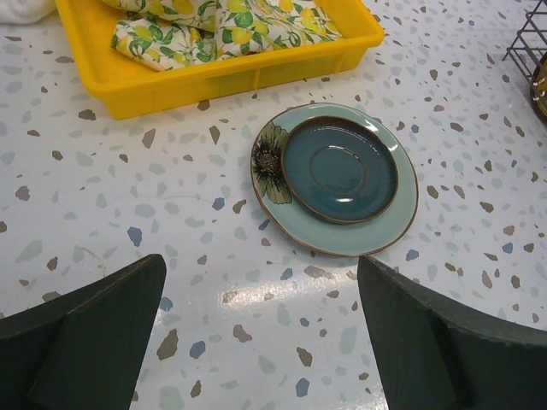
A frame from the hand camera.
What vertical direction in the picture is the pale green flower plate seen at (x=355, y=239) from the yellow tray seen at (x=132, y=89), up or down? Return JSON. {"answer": "down"}
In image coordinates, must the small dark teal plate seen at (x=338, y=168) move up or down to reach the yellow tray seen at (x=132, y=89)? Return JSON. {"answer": "up"}
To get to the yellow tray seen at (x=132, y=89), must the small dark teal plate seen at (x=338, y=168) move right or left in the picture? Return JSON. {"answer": "left"}
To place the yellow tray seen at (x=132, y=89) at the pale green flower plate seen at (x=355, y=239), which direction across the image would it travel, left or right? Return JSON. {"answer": "right"}
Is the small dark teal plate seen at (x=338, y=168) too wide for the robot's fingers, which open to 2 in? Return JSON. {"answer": true}
